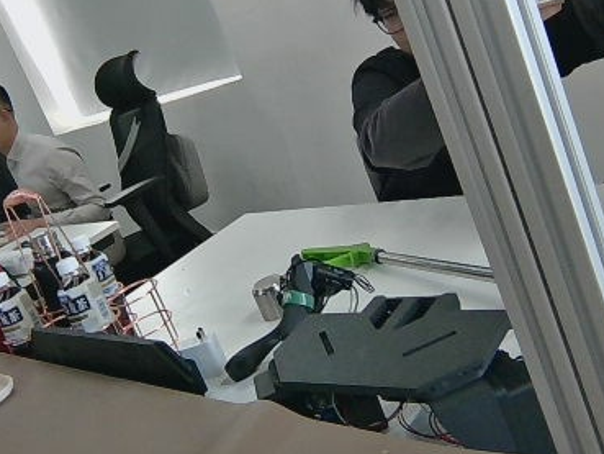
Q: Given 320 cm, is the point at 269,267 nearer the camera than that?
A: yes
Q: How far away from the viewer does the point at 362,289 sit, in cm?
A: 113.7 cm
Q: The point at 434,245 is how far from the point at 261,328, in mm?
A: 297 mm
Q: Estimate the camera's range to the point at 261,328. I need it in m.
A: 1.174 m
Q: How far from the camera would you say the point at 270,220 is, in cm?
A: 165.5 cm
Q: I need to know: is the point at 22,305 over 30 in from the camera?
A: yes
